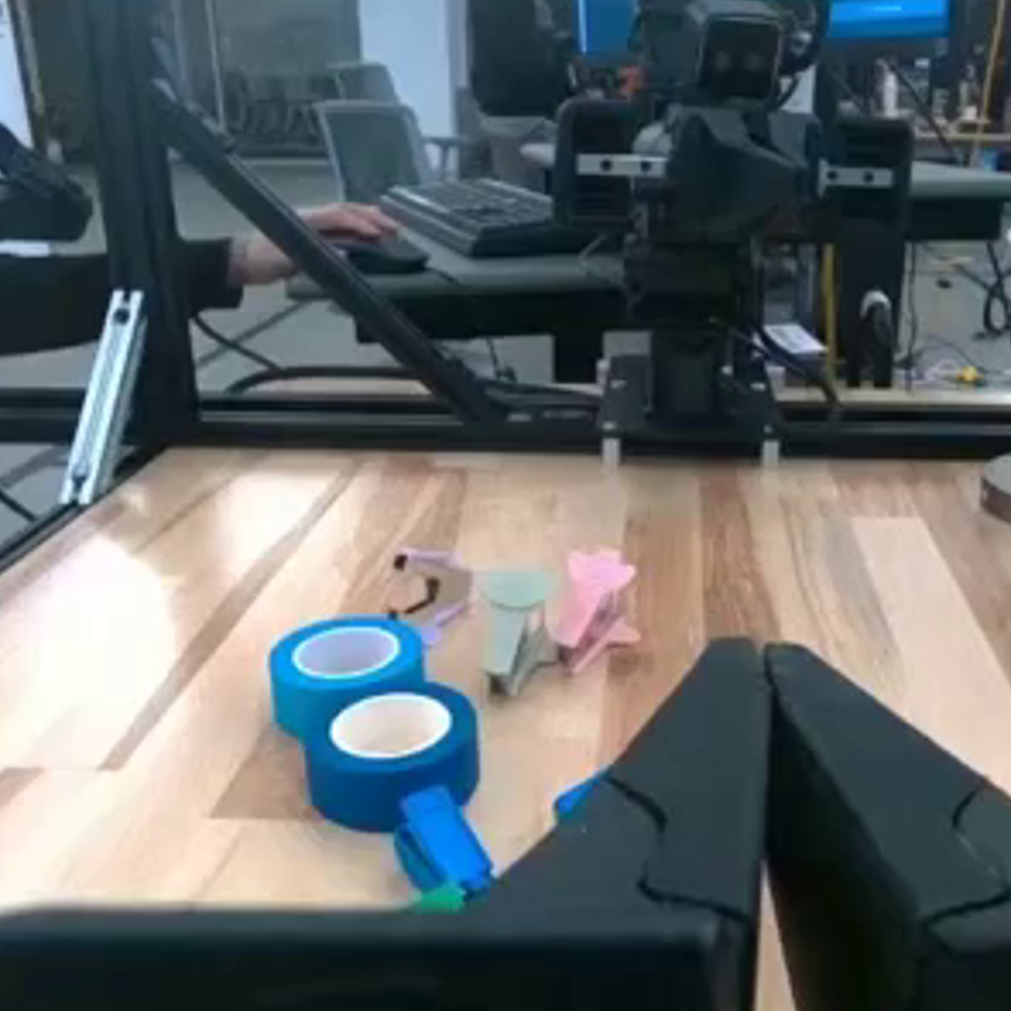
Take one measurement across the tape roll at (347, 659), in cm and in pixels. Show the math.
Actual size ≈ 6.1 cm
Opposite edges: (275, 697), (411, 632)
Size in pixels = √((411 - 275)² + (697 - 632)²) = 151 px
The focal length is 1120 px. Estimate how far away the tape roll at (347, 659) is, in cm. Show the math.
Depth = focal length · actual size / size in pixels = 1120 · 6.1 / 151 = 45.2 cm
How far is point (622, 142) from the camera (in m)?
0.564
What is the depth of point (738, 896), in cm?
6.1
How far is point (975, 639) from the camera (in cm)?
52.7
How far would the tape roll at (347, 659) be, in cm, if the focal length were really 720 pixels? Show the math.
Depth = focal length · actual size / size in pixels = 720 · 6.1 / 151 = 29.1 cm
